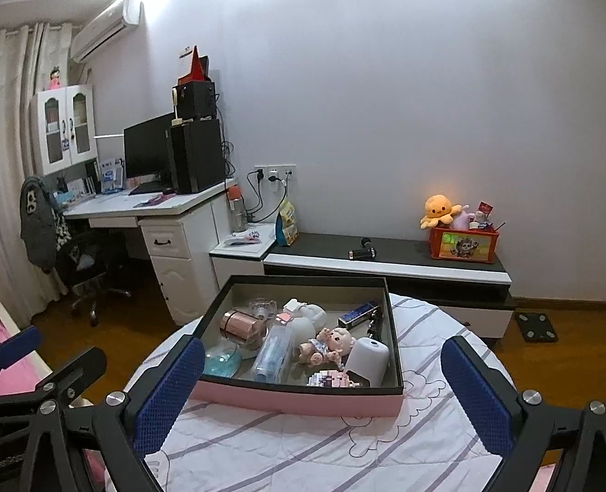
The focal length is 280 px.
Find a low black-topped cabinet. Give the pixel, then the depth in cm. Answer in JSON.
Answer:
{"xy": [386, 251], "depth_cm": 133.4}

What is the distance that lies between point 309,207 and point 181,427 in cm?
136.9

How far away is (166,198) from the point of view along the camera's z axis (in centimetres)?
135.4

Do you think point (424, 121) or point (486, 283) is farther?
point (424, 121)

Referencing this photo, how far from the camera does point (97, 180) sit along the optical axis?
196.1 cm

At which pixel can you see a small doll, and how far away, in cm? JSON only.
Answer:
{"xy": [331, 343], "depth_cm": 36.3}

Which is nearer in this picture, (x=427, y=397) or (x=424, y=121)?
(x=427, y=397)

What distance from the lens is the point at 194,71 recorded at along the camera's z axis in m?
1.167

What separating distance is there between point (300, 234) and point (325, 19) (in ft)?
3.994

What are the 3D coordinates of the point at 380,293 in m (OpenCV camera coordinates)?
(0.132, 0.081, 0.468)

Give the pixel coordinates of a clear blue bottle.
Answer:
(274, 355)

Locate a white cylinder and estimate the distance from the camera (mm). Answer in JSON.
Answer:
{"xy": [368, 357], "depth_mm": 320}

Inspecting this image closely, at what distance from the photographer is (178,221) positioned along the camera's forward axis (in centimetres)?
118.7

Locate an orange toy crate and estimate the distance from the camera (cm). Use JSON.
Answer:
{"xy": [464, 244], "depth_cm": 116.7}

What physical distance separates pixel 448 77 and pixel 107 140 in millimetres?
2456

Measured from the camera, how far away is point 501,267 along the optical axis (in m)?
1.106

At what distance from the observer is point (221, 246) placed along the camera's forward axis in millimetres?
1444

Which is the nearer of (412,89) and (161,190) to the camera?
(412,89)

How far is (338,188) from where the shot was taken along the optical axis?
1.467 metres

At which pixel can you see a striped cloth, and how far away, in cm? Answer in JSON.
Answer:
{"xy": [317, 462], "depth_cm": 23.7}

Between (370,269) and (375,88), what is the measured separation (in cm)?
87.4

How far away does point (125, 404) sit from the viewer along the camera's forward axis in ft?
0.202

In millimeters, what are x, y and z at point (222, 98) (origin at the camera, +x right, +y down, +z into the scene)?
(-474, -851, 1438)
